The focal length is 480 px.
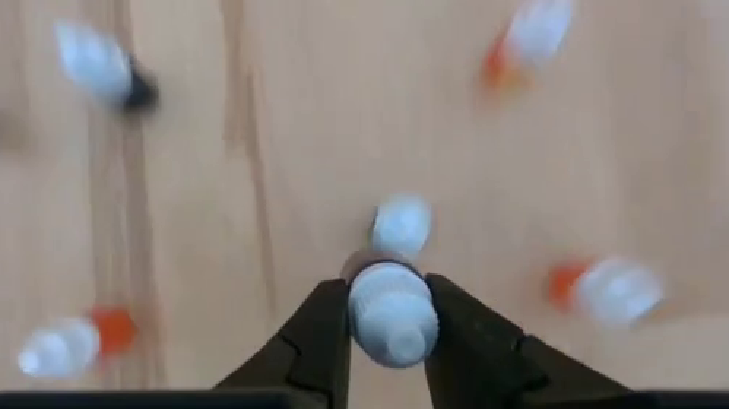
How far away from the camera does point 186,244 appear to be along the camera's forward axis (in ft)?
0.603

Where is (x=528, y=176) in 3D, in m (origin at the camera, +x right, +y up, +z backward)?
(0.064, 0.011, -0.192)

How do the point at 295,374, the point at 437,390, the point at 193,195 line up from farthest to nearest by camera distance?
the point at 193,195
the point at 437,390
the point at 295,374

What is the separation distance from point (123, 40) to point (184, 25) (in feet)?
0.086

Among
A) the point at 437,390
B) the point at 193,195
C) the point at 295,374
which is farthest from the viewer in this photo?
the point at 193,195

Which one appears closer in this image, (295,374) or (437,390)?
(295,374)

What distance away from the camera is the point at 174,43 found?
0.192m

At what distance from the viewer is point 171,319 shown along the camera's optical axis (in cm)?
18.1

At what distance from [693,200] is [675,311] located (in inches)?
1.75

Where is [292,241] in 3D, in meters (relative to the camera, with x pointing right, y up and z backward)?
(-0.028, -0.015, -0.185)

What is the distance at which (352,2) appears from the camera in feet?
0.646

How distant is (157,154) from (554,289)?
0.165 metres

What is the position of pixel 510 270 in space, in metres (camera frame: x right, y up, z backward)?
(0.057, -0.026, -0.188)

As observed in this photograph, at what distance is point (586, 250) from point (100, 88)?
19.0 cm

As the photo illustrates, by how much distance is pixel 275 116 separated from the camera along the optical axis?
0.624ft

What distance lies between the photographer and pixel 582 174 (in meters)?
0.193

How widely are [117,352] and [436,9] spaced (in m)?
0.186

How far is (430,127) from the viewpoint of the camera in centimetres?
19.2

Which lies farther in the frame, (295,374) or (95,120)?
(95,120)

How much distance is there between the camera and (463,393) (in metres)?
0.076

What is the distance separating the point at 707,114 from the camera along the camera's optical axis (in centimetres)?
19.8

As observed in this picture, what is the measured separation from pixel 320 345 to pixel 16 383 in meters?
0.175

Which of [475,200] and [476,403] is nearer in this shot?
[476,403]
